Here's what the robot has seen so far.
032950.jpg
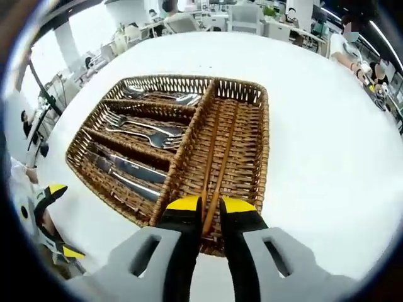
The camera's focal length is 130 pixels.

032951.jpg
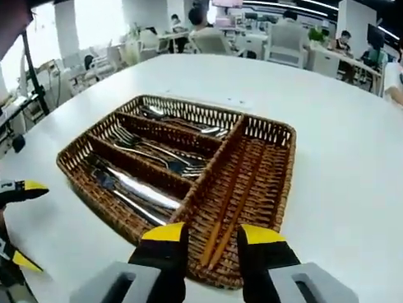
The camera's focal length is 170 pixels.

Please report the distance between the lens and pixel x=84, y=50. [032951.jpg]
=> 2652 millimetres.
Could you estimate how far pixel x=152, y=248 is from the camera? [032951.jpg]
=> 77 millimetres.
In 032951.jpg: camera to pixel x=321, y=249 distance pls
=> 153 millimetres.
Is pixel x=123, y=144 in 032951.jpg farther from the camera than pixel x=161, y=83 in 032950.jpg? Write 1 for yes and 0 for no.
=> 1
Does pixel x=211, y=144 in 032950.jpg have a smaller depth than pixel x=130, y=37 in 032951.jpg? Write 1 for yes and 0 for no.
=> 1
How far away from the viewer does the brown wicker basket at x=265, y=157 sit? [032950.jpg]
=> 136 millimetres.
